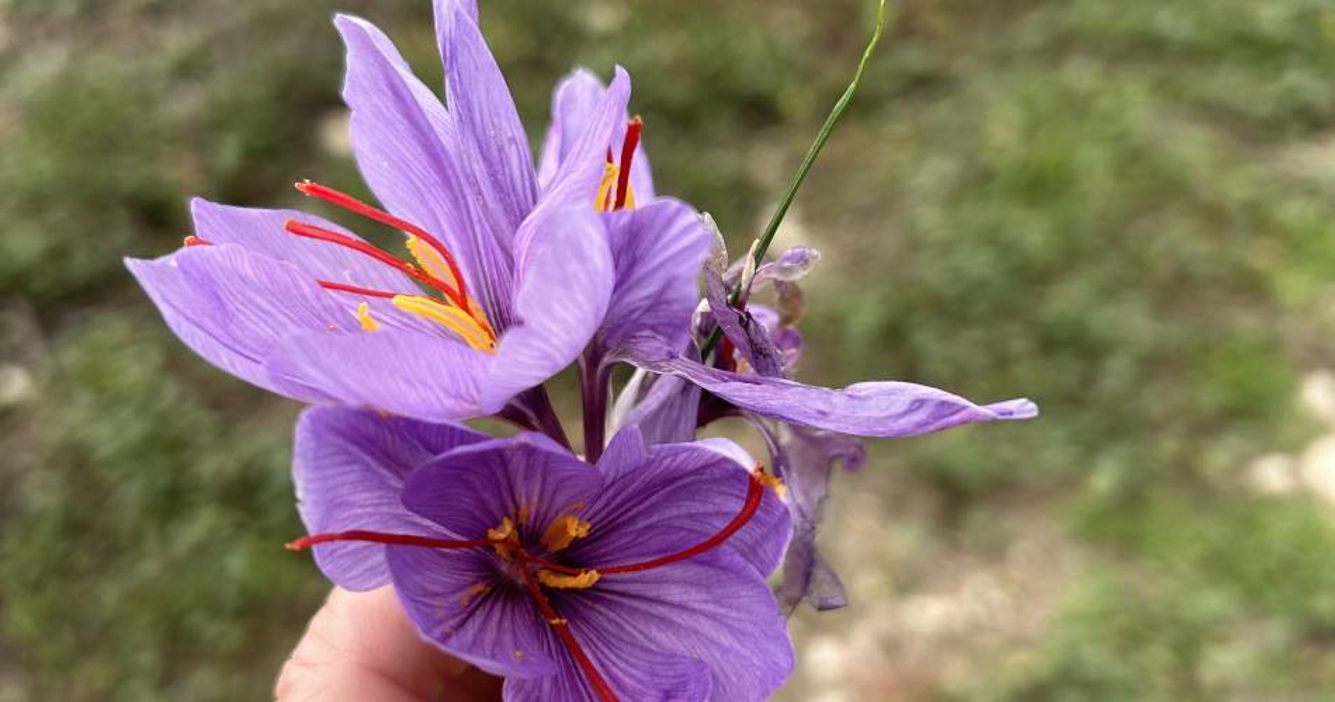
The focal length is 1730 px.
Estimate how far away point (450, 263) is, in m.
0.179
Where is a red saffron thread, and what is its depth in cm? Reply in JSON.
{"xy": [388, 222], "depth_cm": 17.7}
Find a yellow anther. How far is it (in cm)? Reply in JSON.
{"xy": [447, 319], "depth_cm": 17.4}
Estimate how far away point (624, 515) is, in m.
0.178
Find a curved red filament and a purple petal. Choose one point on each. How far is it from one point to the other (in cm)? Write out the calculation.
Curved red filament: at (374, 254), depth ≈ 18.1 cm
Purple petal: at (836, 403), depth ≈ 16.7 cm
Offset across the image ≈ 4.9 cm
Depth offset = 18.1 - 16.7 = 1.4 cm
Distance = √(offset across the image² + depth offset²) = √(4.9² + 1.4²) = 5.1 cm
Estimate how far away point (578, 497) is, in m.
0.174
